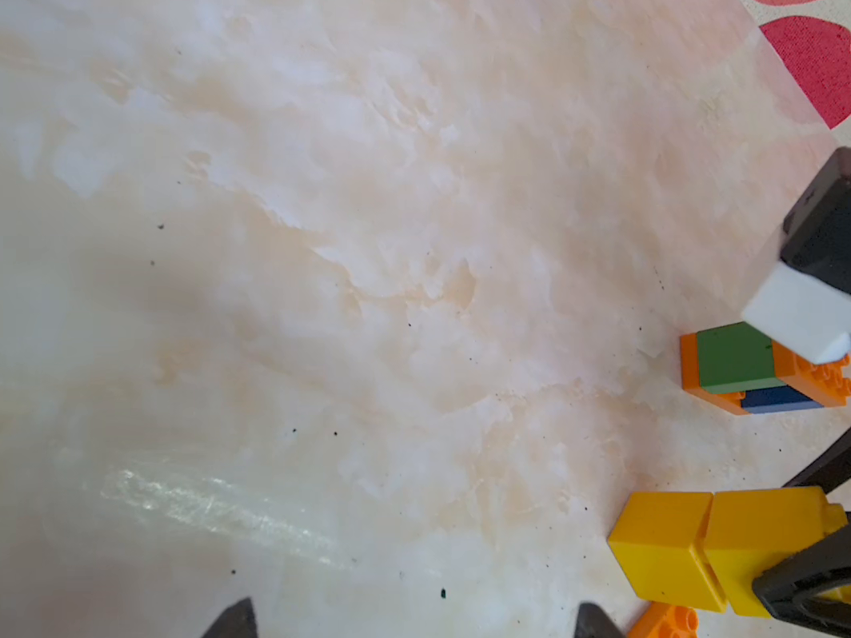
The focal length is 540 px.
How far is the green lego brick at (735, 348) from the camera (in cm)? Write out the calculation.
True size ≈ 3.4 cm
Opposite edges: (732, 325), (742, 391)
Size in pixels = √((742 − 732)² + (391 − 325)²) = 67 px
Distance from the camera = focal length × true size ÷ size in pixels = 540 × 3.4 ÷ 67 = 27.4 cm
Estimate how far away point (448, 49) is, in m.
0.246
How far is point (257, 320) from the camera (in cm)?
16.6
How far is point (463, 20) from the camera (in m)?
0.258
